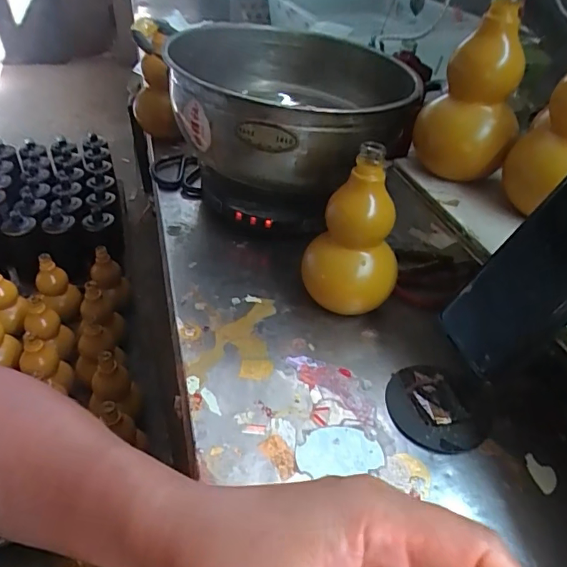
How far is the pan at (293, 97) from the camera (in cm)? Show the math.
Opposite edges: (163, 58), (422, 94)
Physical span ≈ 36.0 cm
Apparent span = sqrt((422 - 163)^2 + (94 - 58)^2) = 261 px
Focal length ≈ 500 px
Distance from the camera = focal length * physical span / apparent span = 500 * 36.0 / 261 = 69.0 cm
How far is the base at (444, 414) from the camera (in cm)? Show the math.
Opposite edges: (386, 407), (489, 407)
Physical span ≈ 9.3 cm
Apparent span = 489 - 386 = 103 px
Distance from the camera = focal length * physical span / apparent span = 500 * 9.3 / 103 = 45.1 cm
